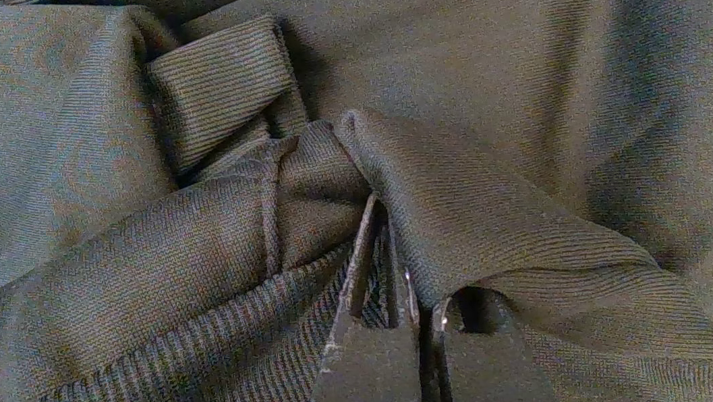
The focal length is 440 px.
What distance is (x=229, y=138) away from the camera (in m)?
0.158

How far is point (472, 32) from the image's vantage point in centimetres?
14.5

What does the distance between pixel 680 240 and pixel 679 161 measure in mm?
24

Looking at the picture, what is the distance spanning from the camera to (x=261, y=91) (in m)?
0.149

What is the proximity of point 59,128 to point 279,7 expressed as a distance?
8.7 centimetres

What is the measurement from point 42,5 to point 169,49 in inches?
1.92

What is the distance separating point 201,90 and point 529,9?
112 millimetres

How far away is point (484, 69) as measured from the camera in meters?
0.146

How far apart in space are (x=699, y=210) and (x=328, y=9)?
5.14 inches

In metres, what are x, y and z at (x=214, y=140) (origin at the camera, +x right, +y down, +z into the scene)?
(-0.050, -0.021, 0.155)

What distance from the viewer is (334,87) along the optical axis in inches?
6.25

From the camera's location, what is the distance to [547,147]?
0.483ft

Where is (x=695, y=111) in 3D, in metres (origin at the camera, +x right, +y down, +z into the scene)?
(0.096, -0.025, 0.119)

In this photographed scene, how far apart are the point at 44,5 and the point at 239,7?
0.069 meters

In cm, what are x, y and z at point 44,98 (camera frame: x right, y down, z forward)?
(-11.1, -3.6, 15.8)

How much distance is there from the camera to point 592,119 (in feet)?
0.467

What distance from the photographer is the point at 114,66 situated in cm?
14.3

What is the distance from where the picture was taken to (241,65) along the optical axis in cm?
14.7
